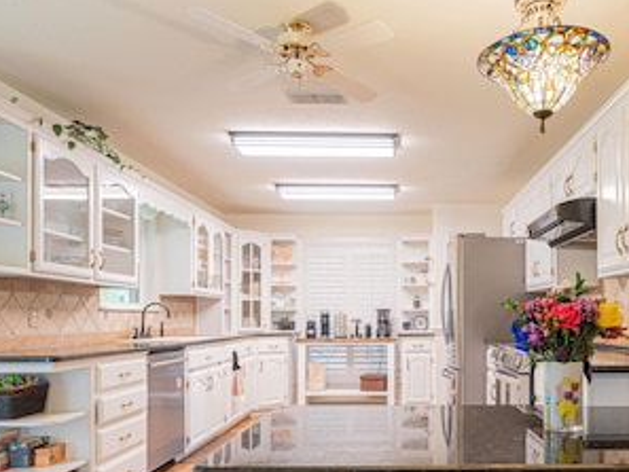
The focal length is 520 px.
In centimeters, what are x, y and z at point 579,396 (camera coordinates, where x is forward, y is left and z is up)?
(127, -74, -44)

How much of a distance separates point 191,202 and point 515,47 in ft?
14.8

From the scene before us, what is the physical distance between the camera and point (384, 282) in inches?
259

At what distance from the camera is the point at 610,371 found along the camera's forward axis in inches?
59.0

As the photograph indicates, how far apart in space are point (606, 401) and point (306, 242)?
5.44m

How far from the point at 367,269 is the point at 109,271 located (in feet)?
10.9

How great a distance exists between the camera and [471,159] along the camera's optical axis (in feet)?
14.0

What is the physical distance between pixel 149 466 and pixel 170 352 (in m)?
0.80

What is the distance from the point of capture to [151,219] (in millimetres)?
5300

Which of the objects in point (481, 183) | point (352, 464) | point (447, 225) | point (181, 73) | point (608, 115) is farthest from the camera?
point (447, 225)

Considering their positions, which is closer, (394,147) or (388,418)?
(388,418)

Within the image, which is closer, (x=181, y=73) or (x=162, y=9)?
(x=162, y=9)

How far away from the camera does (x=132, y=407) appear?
351cm

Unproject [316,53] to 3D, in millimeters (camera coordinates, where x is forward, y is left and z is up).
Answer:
(2446, -53, 774)

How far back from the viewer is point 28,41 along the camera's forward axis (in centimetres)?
305

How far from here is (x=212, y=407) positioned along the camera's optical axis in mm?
4814

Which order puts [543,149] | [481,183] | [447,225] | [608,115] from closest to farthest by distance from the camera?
[608,115], [543,149], [481,183], [447,225]

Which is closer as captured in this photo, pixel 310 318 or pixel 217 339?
pixel 217 339

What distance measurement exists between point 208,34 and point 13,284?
1994mm

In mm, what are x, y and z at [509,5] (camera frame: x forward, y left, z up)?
(2226, -855, 973)

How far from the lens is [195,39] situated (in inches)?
110

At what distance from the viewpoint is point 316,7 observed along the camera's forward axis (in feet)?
7.96

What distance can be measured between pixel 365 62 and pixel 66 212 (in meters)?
2.09
